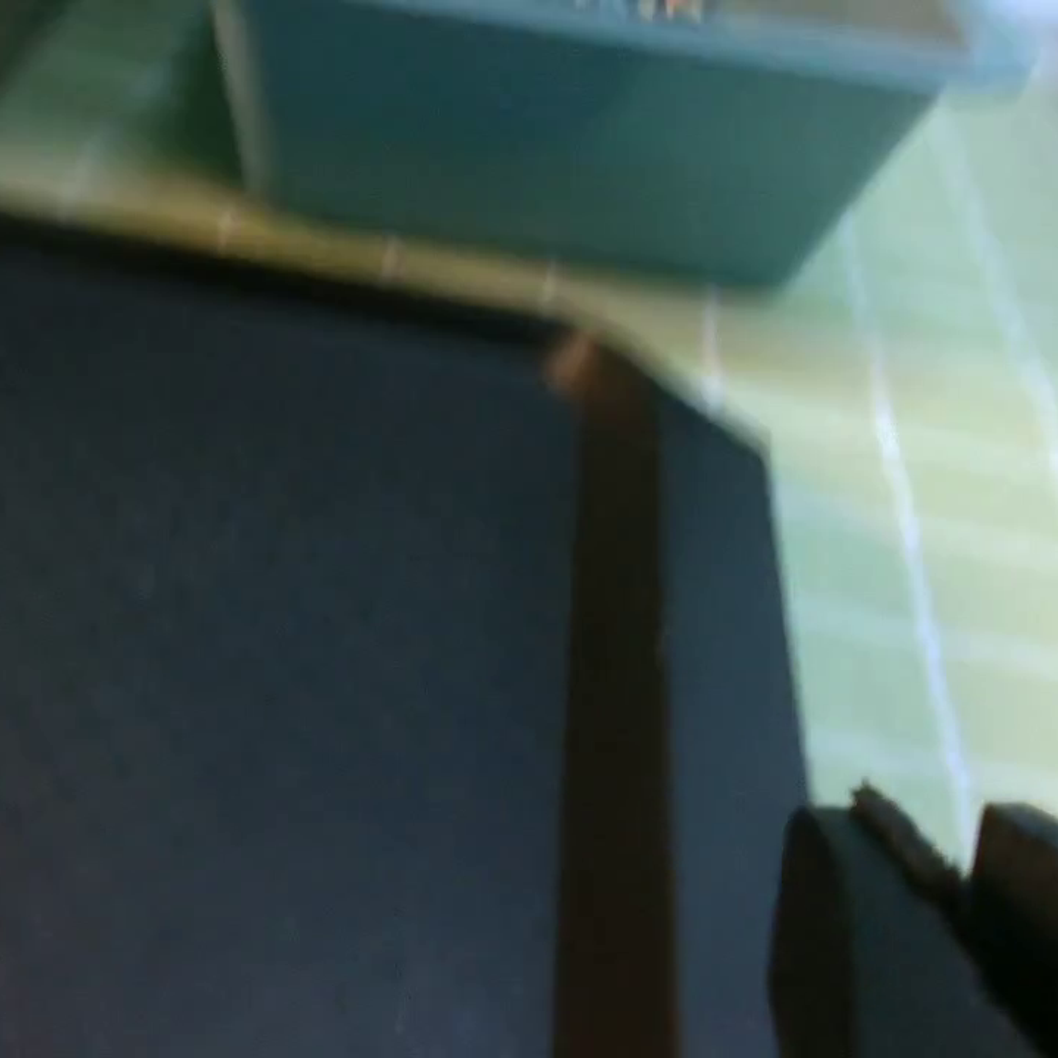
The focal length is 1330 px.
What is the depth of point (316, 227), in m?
0.397
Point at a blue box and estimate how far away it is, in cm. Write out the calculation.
Location: (584, 163)
Edge pixels: (240, 144), (897, 144)
Apparent span = 897 - 240 = 657 px
Actual span ~ 17.7 cm
Distance = focal length * actual span / apparent span = 1330 * 17.7 / 657 = 35.8 cm
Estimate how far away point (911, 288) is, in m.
0.444
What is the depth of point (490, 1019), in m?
0.228
